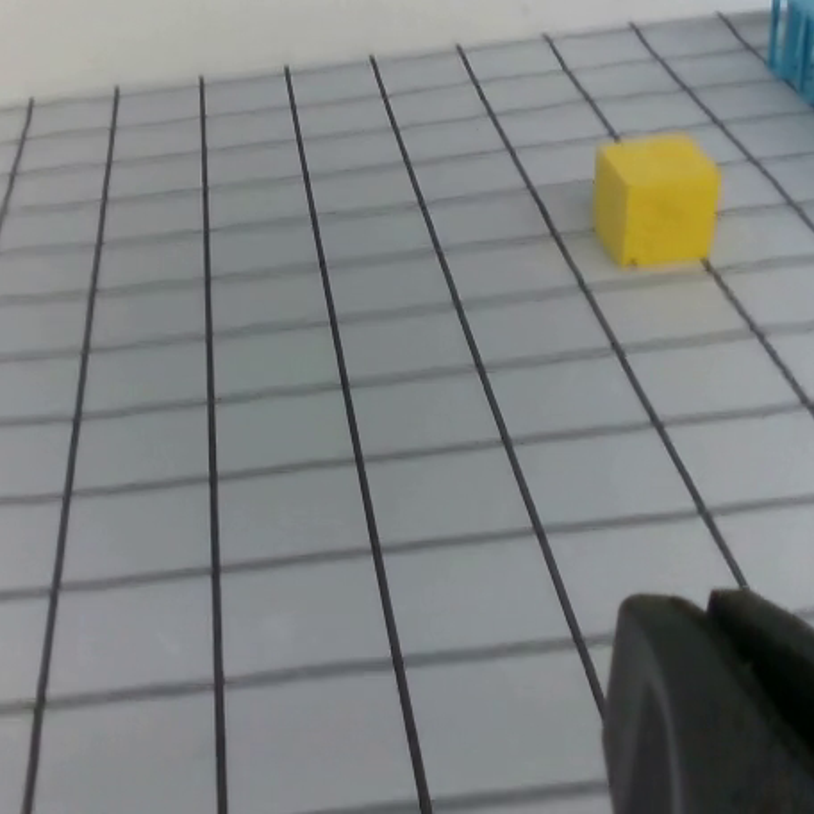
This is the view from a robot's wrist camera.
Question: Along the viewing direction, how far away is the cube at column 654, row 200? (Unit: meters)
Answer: About 0.431 meters.

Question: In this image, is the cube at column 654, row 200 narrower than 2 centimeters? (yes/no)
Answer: No

